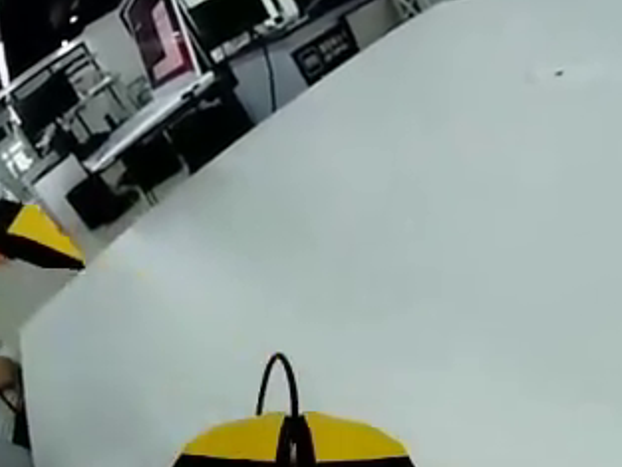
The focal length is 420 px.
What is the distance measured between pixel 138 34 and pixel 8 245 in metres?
0.800

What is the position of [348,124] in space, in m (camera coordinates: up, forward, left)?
(0.131, 0.492, -0.046)

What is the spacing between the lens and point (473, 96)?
15.94 inches

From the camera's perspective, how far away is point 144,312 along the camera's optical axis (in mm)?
356

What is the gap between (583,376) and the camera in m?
0.148

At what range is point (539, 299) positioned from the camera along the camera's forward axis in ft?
0.627

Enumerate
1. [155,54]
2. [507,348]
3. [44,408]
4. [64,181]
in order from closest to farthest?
1. [507,348]
2. [44,408]
3. [155,54]
4. [64,181]

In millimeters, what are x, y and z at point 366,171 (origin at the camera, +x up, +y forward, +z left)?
(56, 378, -51)

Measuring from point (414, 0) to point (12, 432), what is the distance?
2488 millimetres

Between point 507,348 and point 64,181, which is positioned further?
point 64,181

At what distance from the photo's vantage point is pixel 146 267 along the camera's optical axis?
433 millimetres

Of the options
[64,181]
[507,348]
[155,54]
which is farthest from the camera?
[64,181]

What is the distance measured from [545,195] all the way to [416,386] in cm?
15.2

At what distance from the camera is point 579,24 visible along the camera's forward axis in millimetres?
439

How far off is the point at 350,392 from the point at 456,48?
1.762ft

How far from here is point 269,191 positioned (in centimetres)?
44.0

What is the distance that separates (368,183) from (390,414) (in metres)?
0.220

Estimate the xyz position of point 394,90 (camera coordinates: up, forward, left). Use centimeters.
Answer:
(18.5, 51.7, -11.0)

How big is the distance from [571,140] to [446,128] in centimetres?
12.9

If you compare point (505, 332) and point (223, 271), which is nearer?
point (505, 332)

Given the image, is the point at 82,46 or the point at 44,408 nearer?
the point at 44,408

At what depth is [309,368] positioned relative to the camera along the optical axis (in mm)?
228

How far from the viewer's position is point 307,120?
1.900ft
